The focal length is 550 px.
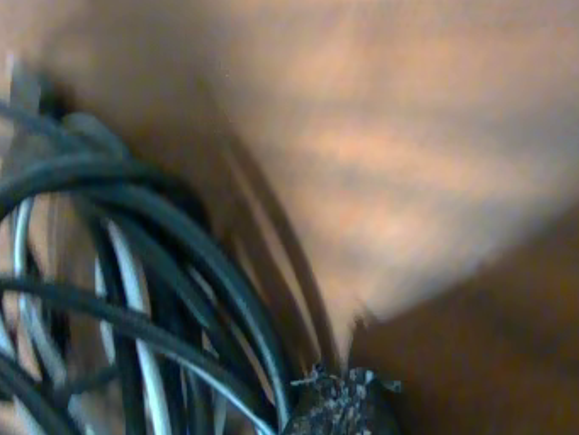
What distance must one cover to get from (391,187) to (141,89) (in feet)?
0.25

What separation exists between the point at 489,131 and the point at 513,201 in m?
0.01

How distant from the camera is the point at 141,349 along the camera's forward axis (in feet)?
0.41

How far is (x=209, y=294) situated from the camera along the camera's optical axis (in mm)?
120

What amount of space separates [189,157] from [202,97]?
0.01 meters

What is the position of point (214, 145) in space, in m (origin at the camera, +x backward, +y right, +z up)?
(-0.119, -0.016, 0.015)

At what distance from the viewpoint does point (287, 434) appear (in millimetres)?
77

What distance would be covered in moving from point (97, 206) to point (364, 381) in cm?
7.5

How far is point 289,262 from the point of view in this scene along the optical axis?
10.7cm

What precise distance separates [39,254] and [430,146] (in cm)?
14.6

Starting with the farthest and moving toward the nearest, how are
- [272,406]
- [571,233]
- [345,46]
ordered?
[272,406] → [345,46] → [571,233]

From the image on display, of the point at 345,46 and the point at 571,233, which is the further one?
the point at 345,46

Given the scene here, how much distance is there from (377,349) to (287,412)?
22 millimetres

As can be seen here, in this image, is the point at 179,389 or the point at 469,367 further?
the point at 179,389

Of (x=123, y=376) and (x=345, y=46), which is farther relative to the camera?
(x=123, y=376)

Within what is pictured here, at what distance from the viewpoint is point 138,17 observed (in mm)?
133

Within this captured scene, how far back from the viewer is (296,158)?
10.2 cm

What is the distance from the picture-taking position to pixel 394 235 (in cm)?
8.8

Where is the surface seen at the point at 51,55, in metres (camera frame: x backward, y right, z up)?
(-0.169, -0.070, 0.048)

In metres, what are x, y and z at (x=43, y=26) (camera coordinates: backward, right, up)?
(-0.170, -0.073, 0.057)

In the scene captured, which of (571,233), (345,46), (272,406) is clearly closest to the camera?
(571,233)

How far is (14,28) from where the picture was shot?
0.18 meters

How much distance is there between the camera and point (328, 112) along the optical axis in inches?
3.76
